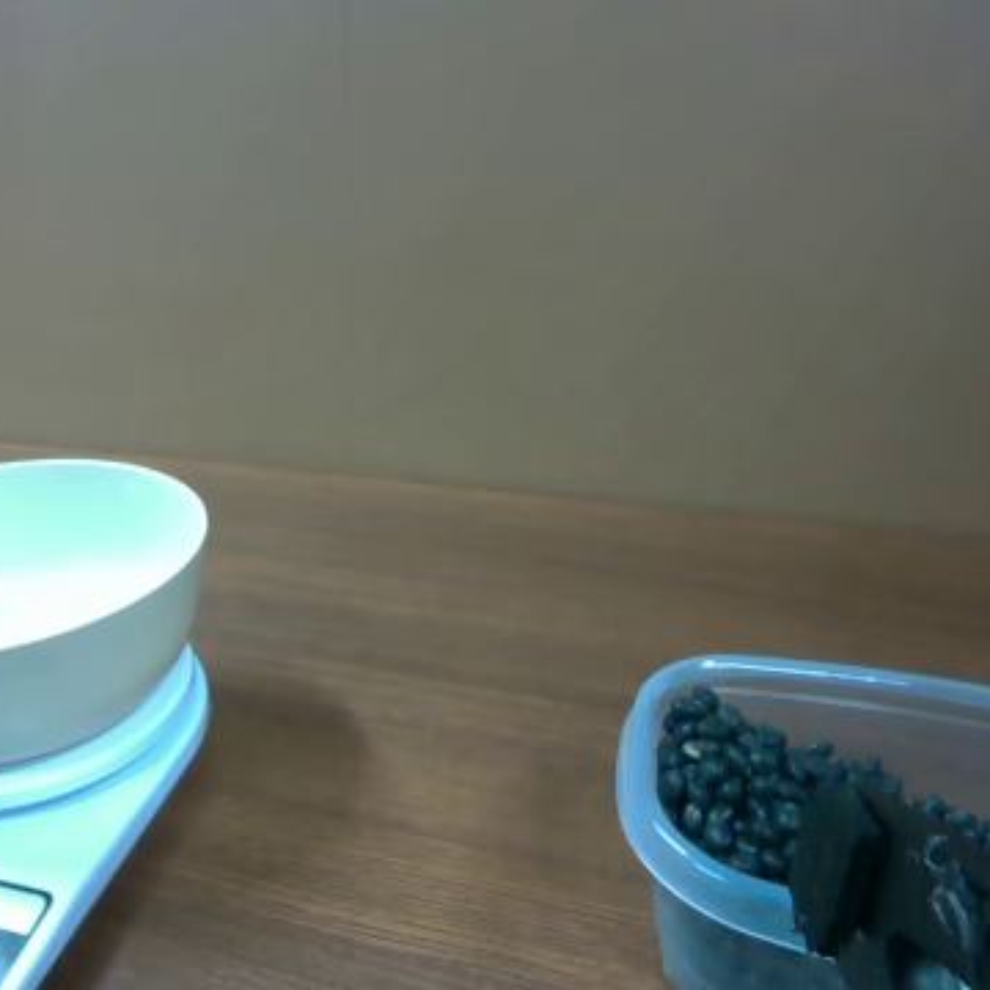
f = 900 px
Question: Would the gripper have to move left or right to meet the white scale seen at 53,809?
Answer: left

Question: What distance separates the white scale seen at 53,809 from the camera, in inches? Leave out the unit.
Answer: 12.7

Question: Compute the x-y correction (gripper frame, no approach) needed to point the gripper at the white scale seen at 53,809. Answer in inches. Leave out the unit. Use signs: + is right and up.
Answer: (-4.9, -6.6)

